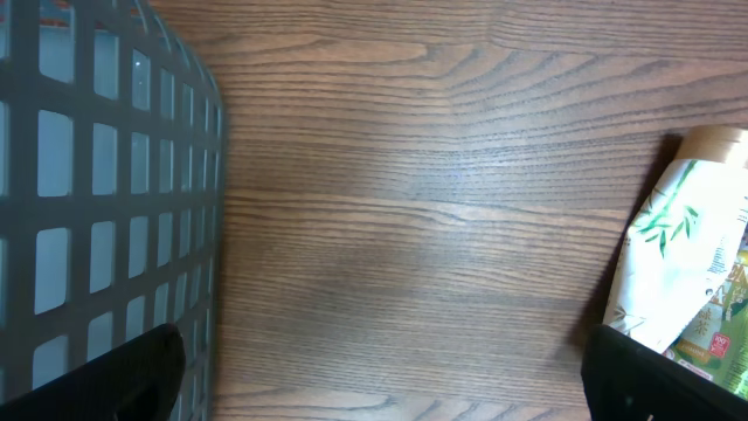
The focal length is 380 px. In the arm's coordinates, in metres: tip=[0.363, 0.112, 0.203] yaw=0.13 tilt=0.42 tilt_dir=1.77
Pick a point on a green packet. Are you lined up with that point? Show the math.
Green packet: at (710, 346)
Going straight down, the gripper lands at: (382, 245)
Offset right in the picture ≈ 0.236 m
Offset up in the picture ≈ -0.065 m
Picture right, in the arm's axes = (cos(yaw), sin(yaw)) = (cos(0.13), sin(0.13)) = (0.992, 0.130)
Picture up, in the arm's axes = (-sin(yaw), cos(yaw)) = (-0.130, 0.992)
Move = offset right × picture right + offset up × picture up = 0.236 × (0.992, 0.130) + (-0.065) × (-0.130, 0.992) = (0.243, -0.034) m
Target = tip + move = (0.363, 0.112) + (0.243, -0.034) = (0.606, 0.078) m
Length of the move = √(0.243² + (-0.034)²) = 0.245 m
Lined up (within 0.02 m)? 0.245 ≥ 0.02, so no
